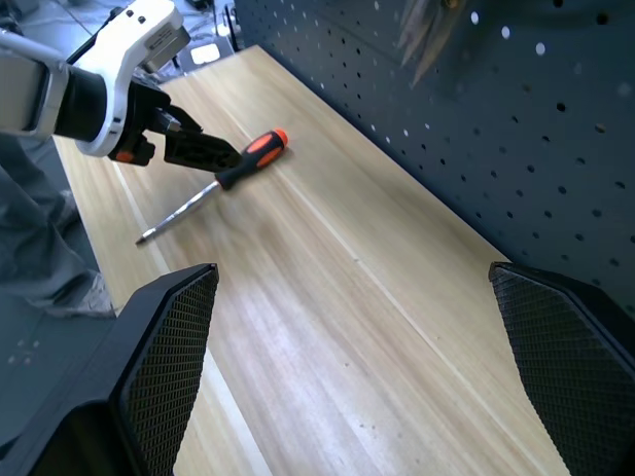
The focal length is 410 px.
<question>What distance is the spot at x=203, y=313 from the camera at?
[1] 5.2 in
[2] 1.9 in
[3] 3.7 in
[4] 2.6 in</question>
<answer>[3]</answer>
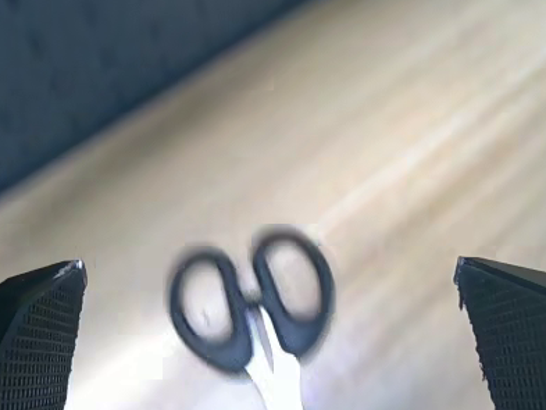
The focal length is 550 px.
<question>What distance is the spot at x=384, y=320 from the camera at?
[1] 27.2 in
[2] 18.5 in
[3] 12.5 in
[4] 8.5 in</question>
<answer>[4]</answer>
